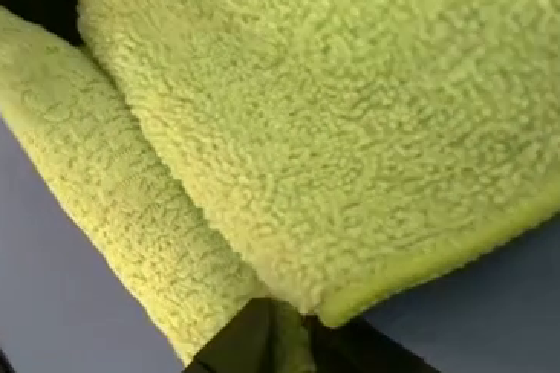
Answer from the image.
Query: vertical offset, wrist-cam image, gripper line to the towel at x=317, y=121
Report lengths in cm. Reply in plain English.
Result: Offset is 4.1 centimetres up.
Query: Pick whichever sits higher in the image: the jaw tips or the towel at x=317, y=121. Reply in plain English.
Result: The towel at x=317, y=121 is higher in the image.
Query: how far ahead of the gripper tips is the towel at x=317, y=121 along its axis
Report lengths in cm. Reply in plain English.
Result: 1.5 centimetres from the fingertips.
